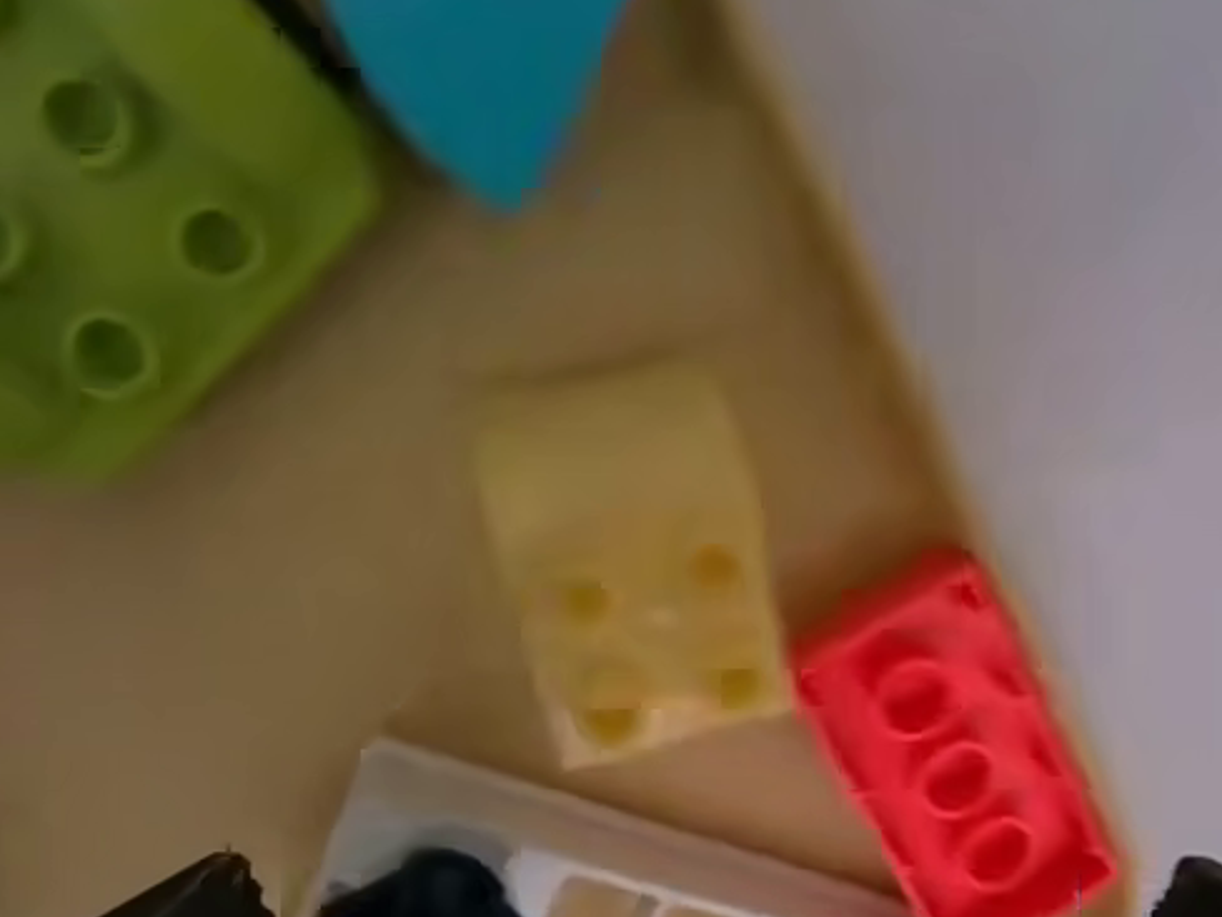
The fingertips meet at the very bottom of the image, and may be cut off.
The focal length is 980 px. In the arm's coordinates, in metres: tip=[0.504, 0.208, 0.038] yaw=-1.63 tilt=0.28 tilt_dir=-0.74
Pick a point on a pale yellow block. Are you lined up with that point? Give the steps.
Pale yellow block: pixel (634, 564)
Where the gripper would land: (653, 739)
Offset right in the picture ≈ -0.001 m
Offset up in the picture ≈ 0.024 m
Picture right, in the arm's axes = (cos(yaw), sin(yaw)) = (cos(-1.63), sin(-1.63)) = (-0.059, -0.998)
Picture up, in the arm's axes = (-sin(yaw), cos(yaw)) = (0.998, -0.059)
Move = offset right · picture right + offset up · picture up = -0.001 · (-0.059, -0.998) + 0.024 · (0.998, -0.059) = (0.024, 0.000) m
Goal = tip + move = (0.504, 0.208) + (0.024, 0.000) = (0.528, 0.208) m
Length of the move = √(0.024² + 0.000²) = 0.024 m
Lined up (within 0.02 m)? 0.024 ≥ 0.02, so no
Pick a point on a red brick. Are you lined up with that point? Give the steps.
Red brick: pixel (957, 757)
Where the gripper would land: (653, 739)
Offset right in the picture ≈ 0.051 m
Offset up in the picture ≈ -0.013 m
Picture right, in the arm's axes = (cos(yaw), sin(yaw)) = (cos(-1.63), sin(-1.63)) = (-0.059, -0.998)
Picture up, in the arm's axes = (-sin(yaw), cos(yaw)) = (0.998, -0.059)
Move = offset right · picture right + offset up · picture up = 0.051 · (-0.059, -0.998) + (-0.013) · (0.998, -0.059) = (-0.016, -0.050) m
Goal = tip + move = (0.504, 0.208) + (-0.016, -0.050) = (0.488, 0.158) m
Length of the move = √((-0.016)² + (-0.050)²) = 0.052 m
Lined up (within 0.02 m)? 0.052 ≥ 0.02, so no
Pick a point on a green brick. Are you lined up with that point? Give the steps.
Green brick: pixel (93, 226)
Where the gripper would land: (653, 739)
Offset right in the picture ≈ -0.060 m
Offset up in the picture ≈ 0.066 m
Picture right, in the arm's axes = (cos(yaw), sin(yaw)) = (cos(-1.63), sin(-1.63)) = (-0.059, -0.998)
Picture up, in the arm's axes = (-sin(yaw), cos(yaw)) = (0.998, -0.059)
Move = offset right · picture right + offset up · picture up = -0.060 · (-0.059, -0.998) + 0.066 · (0.998, -0.059) = (0.069, 0.056) m
Goal = tip + move = (0.504, 0.208) + (0.069, 0.056) = (0.573, 0.264) m
Length of the move = √(0.069² + 0.056²) = 0.089 m
Lined up (within 0.02 m)? 0.089 ≥ 0.02, so no
